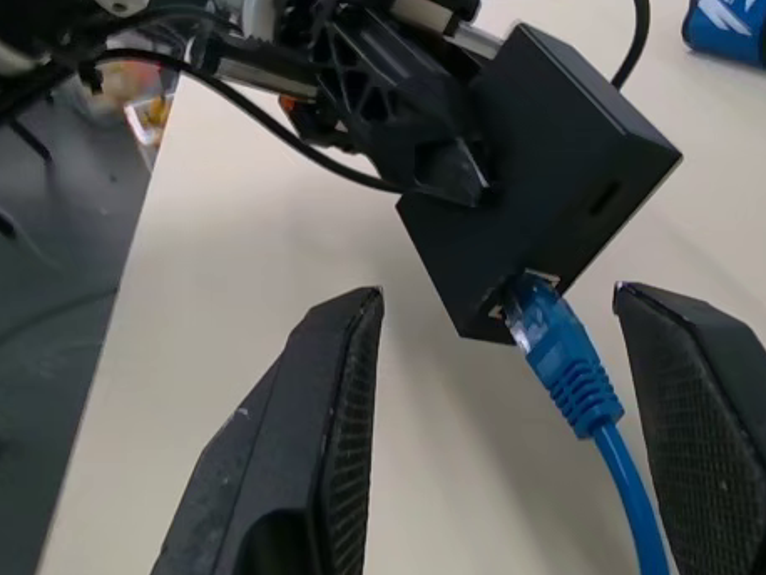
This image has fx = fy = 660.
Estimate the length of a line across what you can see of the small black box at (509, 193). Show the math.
Actual span ≈ 5.5 cm
Endpoints: (433, 280), (607, 84)
Span in pixels = sqrt((607 - 433)^2 + (280 - 84)^2) = 262 px
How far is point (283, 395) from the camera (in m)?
0.07
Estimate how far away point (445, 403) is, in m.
0.25
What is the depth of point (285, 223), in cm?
35.8
